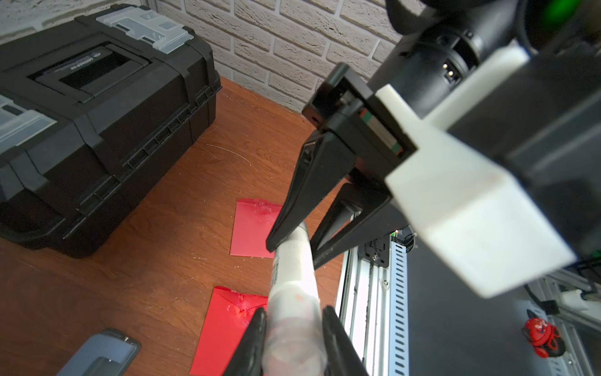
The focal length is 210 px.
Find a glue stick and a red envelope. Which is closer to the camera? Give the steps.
Glue stick: at (295, 355), depth ≈ 6.4 cm
Red envelope: at (257, 212), depth ≈ 45.4 cm
Comparison: 6.4 < 45.4
Closer: glue stick
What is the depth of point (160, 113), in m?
0.36
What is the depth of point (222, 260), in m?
0.39
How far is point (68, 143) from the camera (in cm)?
24.5
